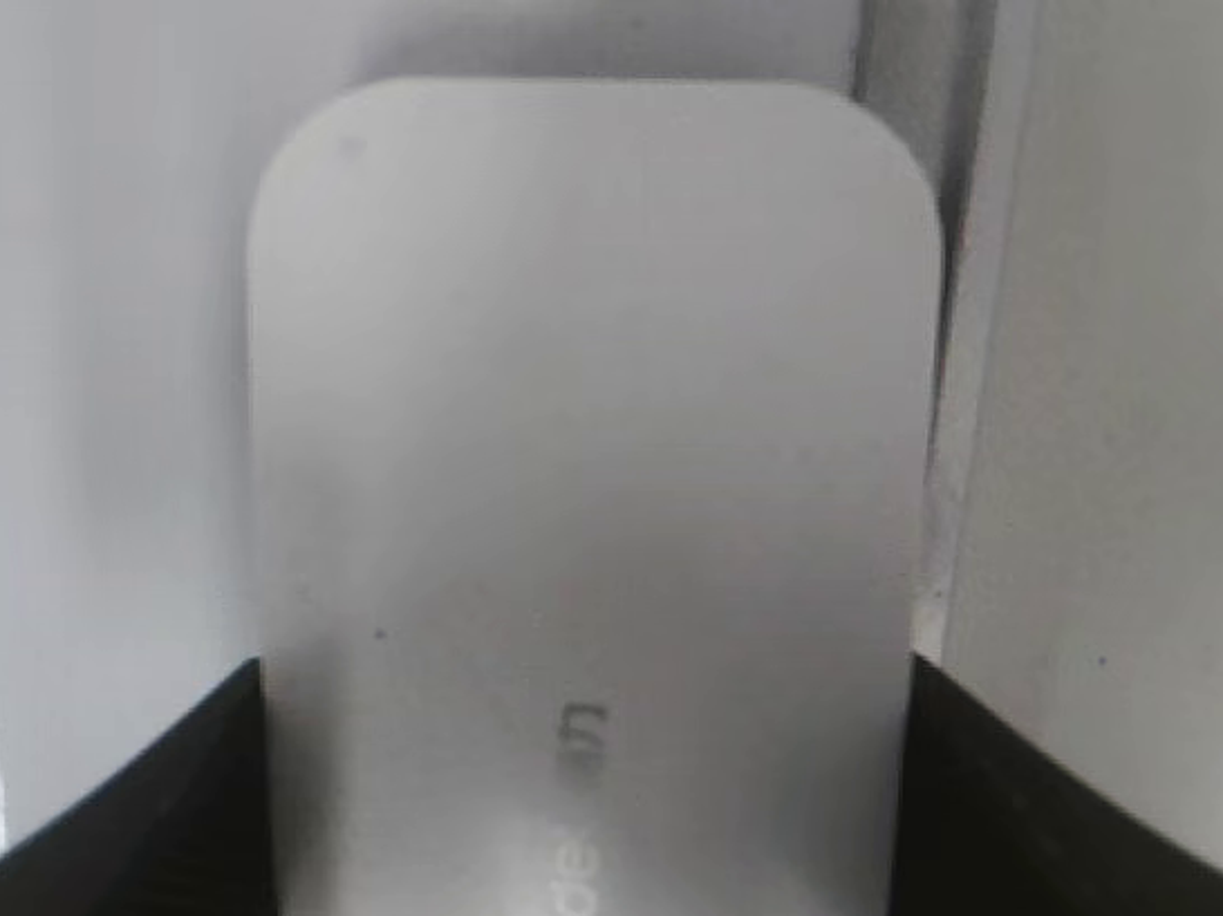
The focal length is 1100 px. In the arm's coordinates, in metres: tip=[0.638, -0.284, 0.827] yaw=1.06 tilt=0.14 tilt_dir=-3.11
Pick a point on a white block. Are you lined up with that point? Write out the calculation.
White block: at (587, 583)
Going straight down, the gripper lands at: (576, 727)
Gap right in the picture ≈ 0.002 m
Gap up in the picture ≈ 0.024 m
Picture right, in the arm's axes = (cos(yaw), sin(yaw)) = (cos(1.06), sin(1.06)) = (0.489, 0.872)
Picture up, in the arm's axes = (-sin(yaw), cos(yaw)) = (-0.872, 0.489)
Move = gap right * picture right + gap up * picture up = 0.002 * (0.489, 0.872) + 0.024 * (-0.872, 0.489) = (-0.020, 0.013) m
Goal = tip + move = (0.638, -0.284) + (-0.020, 0.013) = (0.618, -0.271) m
Distance to move = sqrt((-0.020)^2 + 0.013^2) = 0.024 m
Lined up (within 0.02 m)? 0.024 >= 0.02, so no
